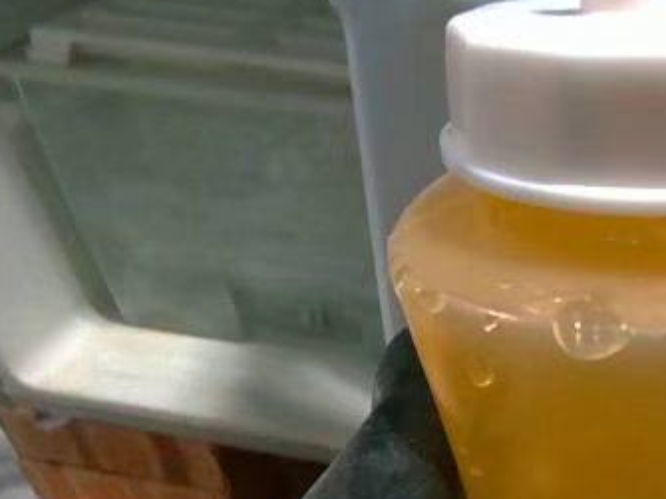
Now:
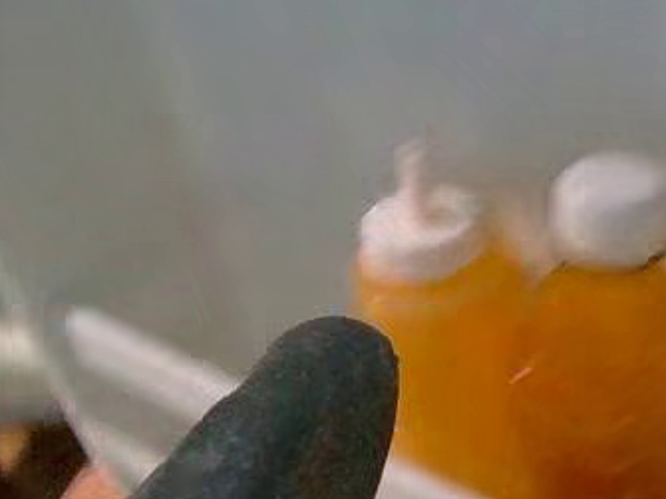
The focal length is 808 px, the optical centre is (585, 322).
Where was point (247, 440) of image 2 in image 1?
on the gripper
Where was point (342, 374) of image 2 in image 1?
on the gripper
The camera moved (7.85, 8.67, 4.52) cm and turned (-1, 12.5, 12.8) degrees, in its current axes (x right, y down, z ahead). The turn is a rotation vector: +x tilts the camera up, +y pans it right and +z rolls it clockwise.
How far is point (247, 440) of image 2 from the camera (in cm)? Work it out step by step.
Same point in image 1: it moves with the camera, so can't triangulate
Depth by eye ≈ 7.1 cm
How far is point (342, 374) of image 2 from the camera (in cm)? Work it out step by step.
Same point in image 1: it moves with the camera, so can't triangulate
Depth by eye ≈ 8.7 cm
